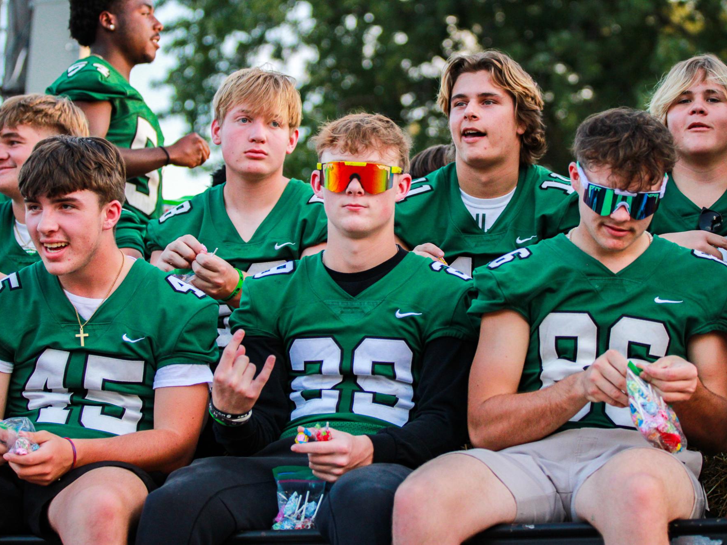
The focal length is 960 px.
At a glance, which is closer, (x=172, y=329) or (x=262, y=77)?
(x=172, y=329)

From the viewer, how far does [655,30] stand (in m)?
13.6

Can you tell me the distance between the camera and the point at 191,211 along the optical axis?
15.1 feet

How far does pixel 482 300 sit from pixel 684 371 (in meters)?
0.77

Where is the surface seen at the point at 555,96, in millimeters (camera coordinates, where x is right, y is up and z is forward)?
(2593, 2381, 12900)

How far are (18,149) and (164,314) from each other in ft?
5.48

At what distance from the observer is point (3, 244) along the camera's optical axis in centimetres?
460

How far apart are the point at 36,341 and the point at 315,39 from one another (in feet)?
39.1

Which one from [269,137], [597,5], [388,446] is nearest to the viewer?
[388,446]

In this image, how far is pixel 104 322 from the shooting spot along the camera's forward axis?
11.5ft

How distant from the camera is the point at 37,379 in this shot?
11.5 feet

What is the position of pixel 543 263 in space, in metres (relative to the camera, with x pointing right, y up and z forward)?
(0.63, 0.03, 3.33)

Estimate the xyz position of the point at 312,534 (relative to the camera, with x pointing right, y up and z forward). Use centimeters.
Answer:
(-16, -81, 297)

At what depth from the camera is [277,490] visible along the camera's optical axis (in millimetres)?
3202

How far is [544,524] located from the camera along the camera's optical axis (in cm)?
285

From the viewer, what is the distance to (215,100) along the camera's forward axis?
4617 mm

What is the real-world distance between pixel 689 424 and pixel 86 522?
1923 mm

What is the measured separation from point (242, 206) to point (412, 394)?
58.8 inches

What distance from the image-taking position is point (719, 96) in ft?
14.3

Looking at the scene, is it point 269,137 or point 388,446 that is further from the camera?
point 269,137

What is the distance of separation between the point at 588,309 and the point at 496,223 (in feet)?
4.02

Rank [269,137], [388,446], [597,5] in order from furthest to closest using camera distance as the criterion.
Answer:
[597,5], [269,137], [388,446]

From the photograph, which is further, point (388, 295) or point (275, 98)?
point (275, 98)
